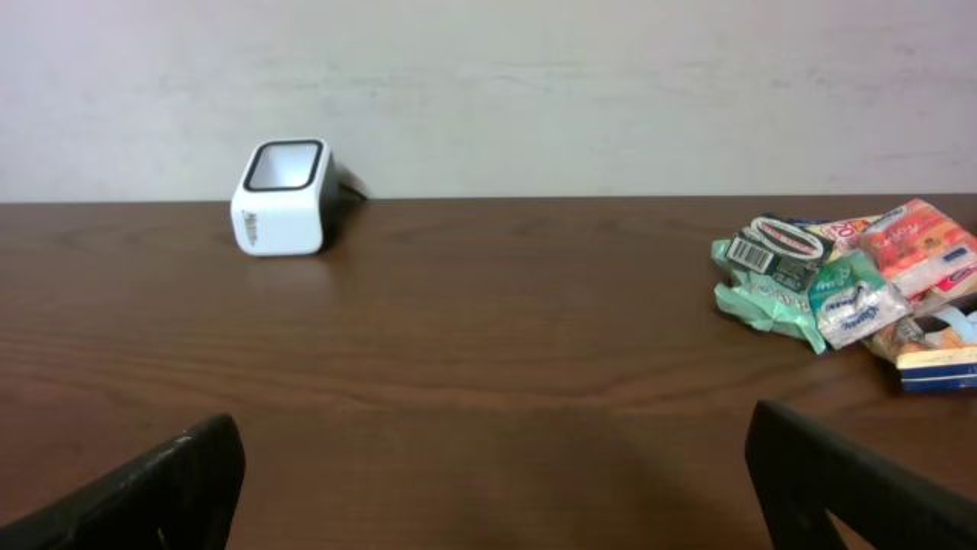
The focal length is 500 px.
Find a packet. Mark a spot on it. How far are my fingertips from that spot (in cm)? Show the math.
Where the fingertips would meet: at (482, 454), depth ≈ 9.5 cm
Packet: at (768, 306), depth ≈ 36.8 cm
Ahead = object depth - fingertip depth = 36.8 - 9.5 = 27.3 cm
Right of the fingertips ≈ 21.3 cm
Down from the fingertips ≈ -1.0 cm
Total distance = √(ahead² + right² + down²) = √(27.3² + 21.3² + (-1.0)²) = 34.6 cm
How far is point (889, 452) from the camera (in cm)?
28.7
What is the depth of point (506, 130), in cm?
57.4
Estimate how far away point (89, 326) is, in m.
0.416
